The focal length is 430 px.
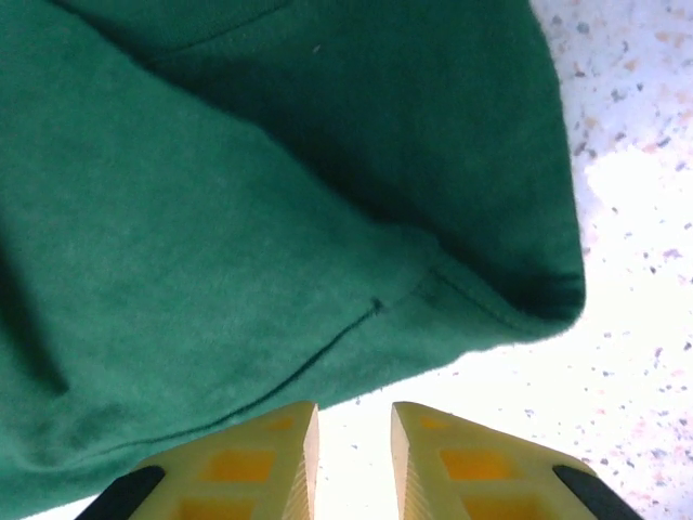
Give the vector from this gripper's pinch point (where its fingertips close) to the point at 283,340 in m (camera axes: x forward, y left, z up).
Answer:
(0.038, 0.021, 0.011)

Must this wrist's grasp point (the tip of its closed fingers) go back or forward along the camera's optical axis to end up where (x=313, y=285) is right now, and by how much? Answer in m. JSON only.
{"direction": "forward", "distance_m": 0.025}

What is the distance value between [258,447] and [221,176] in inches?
2.64

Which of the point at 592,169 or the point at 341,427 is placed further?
the point at 341,427

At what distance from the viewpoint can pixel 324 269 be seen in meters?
0.113

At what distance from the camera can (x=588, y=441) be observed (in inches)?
5.34

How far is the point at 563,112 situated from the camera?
0.297 feet

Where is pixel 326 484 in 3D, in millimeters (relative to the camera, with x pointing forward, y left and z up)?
(174, 9, -91)

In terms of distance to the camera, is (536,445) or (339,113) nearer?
(536,445)

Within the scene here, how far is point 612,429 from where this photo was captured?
131mm

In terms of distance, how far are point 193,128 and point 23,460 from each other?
0.528 feet

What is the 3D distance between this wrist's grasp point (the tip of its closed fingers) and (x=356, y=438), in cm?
6.9

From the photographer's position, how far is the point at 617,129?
3.55 inches

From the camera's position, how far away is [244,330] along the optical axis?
0.133 m

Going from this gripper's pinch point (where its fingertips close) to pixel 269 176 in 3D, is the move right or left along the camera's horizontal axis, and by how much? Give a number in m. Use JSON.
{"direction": "left", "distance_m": 0.021}

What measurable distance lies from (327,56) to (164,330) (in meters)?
0.100

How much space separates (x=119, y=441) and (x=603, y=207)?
0.189 m

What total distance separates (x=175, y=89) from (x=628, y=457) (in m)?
0.171

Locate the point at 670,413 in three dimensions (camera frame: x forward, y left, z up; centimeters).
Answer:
(12.5, -9.6, -4.4)

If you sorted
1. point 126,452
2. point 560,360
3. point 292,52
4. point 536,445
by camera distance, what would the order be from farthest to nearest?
1. point 126,452
2. point 560,360
3. point 292,52
4. point 536,445

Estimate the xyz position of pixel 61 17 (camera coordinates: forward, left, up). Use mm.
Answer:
(95, 65, 56)

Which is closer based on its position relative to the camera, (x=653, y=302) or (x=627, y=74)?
(x=627, y=74)

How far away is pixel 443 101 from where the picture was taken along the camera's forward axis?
0.298ft

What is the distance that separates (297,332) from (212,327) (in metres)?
0.029

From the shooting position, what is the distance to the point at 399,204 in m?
0.103

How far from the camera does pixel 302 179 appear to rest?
0.101 m

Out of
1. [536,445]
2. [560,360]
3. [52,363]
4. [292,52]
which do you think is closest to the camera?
[536,445]
